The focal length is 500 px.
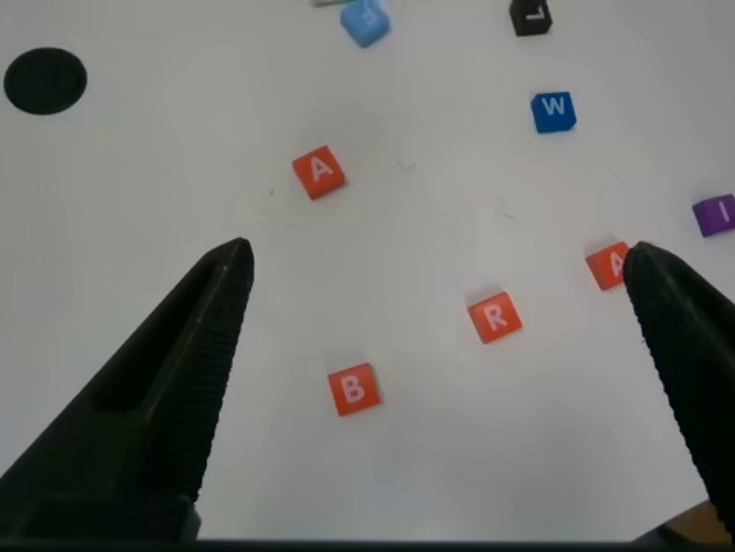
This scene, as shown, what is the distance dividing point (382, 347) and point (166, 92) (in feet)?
0.860

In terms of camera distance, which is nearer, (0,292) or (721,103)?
(0,292)

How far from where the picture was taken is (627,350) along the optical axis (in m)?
0.376

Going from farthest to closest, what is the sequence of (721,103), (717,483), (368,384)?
1. (721,103)
2. (368,384)
3. (717,483)

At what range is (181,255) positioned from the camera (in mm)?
370

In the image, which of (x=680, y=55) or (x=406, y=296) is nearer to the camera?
(x=406, y=296)

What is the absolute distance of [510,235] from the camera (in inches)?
15.40

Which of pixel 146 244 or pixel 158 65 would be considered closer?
pixel 146 244

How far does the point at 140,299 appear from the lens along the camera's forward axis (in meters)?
0.361

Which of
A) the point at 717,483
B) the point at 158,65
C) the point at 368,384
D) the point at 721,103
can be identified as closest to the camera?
the point at 717,483

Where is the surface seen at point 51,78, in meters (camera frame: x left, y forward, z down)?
(0.244, 0.394, -0.152)

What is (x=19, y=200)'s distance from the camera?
1.220 ft

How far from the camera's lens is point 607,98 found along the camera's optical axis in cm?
42.6

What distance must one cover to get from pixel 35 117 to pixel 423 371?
13.77 inches

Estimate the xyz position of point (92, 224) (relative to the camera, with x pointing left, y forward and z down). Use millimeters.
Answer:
(200, 371, -37)

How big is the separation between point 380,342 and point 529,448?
133mm

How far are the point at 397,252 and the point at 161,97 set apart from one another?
0.730 feet

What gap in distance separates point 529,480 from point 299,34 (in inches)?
15.62

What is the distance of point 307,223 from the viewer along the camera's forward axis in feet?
1.253

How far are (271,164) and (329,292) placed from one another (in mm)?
111

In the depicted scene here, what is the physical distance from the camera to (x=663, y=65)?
0.439 metres

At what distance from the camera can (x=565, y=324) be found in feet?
1.239

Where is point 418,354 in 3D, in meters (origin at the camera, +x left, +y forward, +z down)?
(-0.039, 0.365, 0.058)
